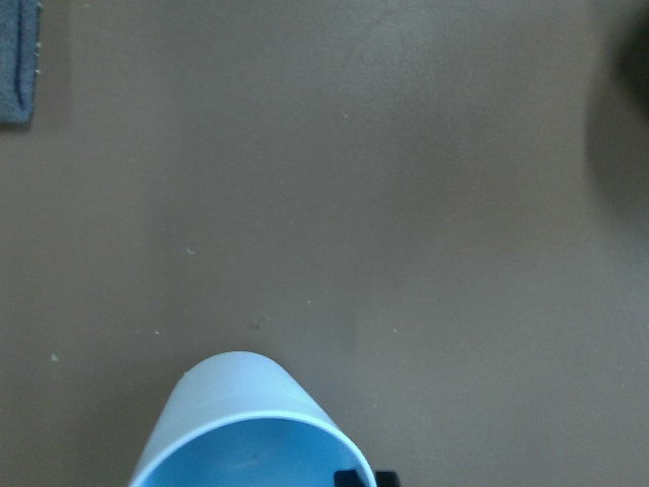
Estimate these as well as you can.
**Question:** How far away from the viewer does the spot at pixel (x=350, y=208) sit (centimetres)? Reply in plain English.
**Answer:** Looking through the camera, the spot at pixel (x=350, y=208) is about 21.5 cm away.

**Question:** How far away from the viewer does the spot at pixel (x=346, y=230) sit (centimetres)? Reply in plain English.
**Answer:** Looking through the camera, the spot at pixel (x=346, y=230) is about 21.5 cm away.

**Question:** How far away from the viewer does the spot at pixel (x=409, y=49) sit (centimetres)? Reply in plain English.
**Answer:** Looking through the camera, the spot at pixel (x=409, y=49) is about 21.1 cm away.

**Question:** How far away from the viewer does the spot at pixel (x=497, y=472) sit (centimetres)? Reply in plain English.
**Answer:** Looking through the camera, the spot at pixel (x=497, y=472) is about 21.8 cm away.

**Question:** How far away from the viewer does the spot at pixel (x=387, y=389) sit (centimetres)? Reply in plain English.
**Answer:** Looking through the camera, the spot at pixel (x=387, y=389) is about 21.8 cm away.

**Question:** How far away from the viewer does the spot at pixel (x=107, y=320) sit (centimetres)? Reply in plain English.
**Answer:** Looking through the camera, the spot at pixel (x=107, y=320) is about 21.9 cm away.

